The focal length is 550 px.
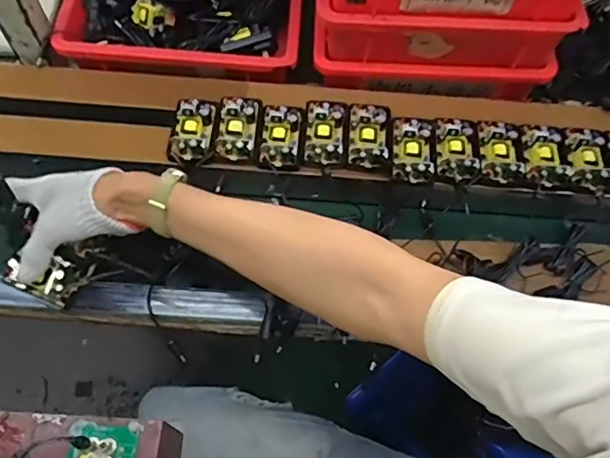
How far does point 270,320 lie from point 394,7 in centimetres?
35.0

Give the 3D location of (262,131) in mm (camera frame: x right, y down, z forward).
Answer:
(-47, -107, 608)

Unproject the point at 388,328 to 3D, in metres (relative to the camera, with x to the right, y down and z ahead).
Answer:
(0.064, 0.076, 0.419)

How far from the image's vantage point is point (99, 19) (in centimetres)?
70.2

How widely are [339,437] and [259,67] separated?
0.483 metres

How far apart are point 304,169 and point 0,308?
1.152 ft

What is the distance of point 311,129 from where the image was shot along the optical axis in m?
0.607

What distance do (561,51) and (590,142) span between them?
0.166 m

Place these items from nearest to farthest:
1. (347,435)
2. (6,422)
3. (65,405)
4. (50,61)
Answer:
1. (6,422)
2. (50,61)
3. (347,435)
4. (65,405)

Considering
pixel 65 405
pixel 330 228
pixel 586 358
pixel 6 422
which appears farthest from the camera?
pixel 65 405

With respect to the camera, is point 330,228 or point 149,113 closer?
point 330,228

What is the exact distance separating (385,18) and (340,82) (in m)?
0.103

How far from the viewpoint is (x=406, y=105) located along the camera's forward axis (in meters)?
0.671

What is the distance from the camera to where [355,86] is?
666 mm

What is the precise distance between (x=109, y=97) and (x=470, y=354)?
0.526 metres

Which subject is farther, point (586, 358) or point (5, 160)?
point (5, 160)

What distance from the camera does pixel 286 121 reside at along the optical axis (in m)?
0.602

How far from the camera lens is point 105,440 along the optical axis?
0.506m

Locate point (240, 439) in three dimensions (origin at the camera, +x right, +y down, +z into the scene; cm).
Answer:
(-8.4, 27.5, 71.8)

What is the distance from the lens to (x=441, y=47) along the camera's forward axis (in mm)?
623

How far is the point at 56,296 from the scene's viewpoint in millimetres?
518

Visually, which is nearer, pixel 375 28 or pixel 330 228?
pixel 330 228

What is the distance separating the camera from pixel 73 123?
2.094ft
